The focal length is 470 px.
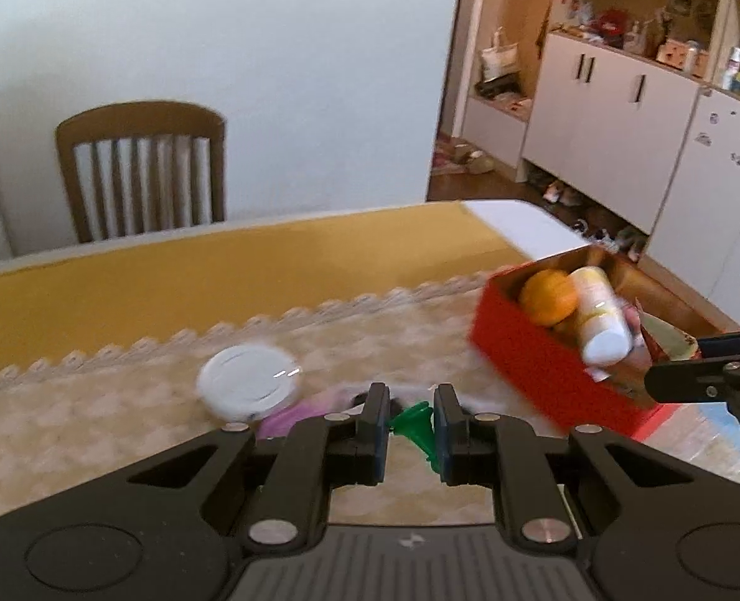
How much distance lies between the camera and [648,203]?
6.199 feet

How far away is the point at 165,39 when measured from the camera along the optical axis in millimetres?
887

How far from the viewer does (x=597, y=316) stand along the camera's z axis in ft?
1.251

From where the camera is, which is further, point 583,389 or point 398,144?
point 398,144

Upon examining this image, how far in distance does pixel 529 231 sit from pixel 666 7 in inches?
87.54

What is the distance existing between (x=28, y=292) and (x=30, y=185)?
2.493ft

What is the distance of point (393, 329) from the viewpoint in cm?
42.2

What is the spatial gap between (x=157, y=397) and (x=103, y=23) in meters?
0.948

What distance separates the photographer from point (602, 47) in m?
1.865

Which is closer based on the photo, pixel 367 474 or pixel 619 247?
pixel 367 474

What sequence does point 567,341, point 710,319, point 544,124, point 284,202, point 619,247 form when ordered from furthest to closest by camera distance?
point 544,124
point 619,247
point 710,319
point 284,202
point 567,341

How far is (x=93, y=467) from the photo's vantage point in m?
0.272

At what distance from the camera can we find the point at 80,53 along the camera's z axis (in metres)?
0.808

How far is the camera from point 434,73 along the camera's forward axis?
1241mm

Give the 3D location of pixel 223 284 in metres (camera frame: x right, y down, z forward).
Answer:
(-0.147, -0.016, 0.452)

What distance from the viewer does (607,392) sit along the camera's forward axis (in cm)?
28.8

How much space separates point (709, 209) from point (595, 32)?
4.070 feet

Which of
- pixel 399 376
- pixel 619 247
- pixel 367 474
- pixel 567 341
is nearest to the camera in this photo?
pixel 367 474

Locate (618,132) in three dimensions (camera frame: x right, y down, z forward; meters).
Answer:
(1.200, -0.821, 1.934)

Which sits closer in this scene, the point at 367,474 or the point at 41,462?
the point at 367,474

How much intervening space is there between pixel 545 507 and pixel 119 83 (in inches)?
46.22

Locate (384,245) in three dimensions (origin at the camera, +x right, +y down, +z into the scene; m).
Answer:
(0.017, -0.063, 0.534)

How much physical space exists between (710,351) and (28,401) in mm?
460
